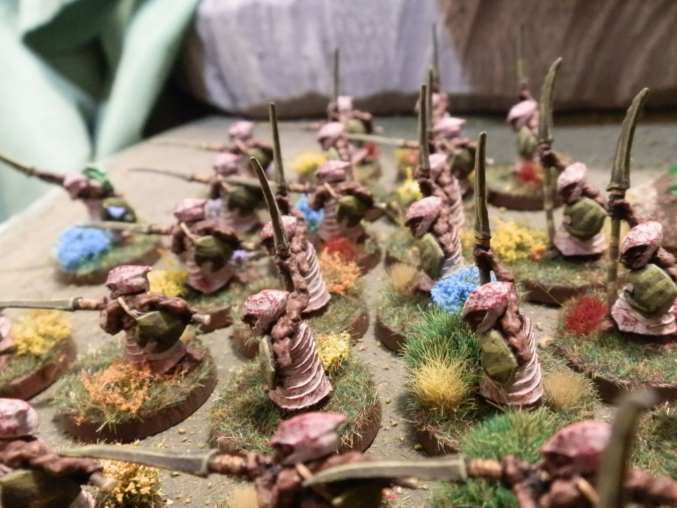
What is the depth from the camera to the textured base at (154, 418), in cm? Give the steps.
Opposite edges: (67, 432), (217, 373)
Actual span across the line of sight: about 2.6 cm
Span in the image = sqrt((217 - 67)^2 + (432 - 373)^2) = 161 px
Focal length: about 610 px
Depth = focal length * actual span / span in the image = 610 * 2.6 / 161 = 9.9 cm
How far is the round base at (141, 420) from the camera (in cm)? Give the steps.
Opposite edges: (71, 436), (214, 365)
Actual span across the line of sight: about 2.6 cm
Span in the image = sqrt((214 - 71)^2 + (436 - 365)^2) = 160 px
Depth = focal length * actual span / span in the image = 610 * 2.6 / 160 = 9.9 cm
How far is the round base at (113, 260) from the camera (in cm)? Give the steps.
Opposite edges: (54, 275), (159, 252)
Actual span across the line of sight: about 2.6 cm
Span in the image = sqrt((159 - 54)^2 + (275 - 252)^2) = 107 px
Depth = focal length * actual span / span in the image = 610 * 2.6 / 107 = 14.8 cm
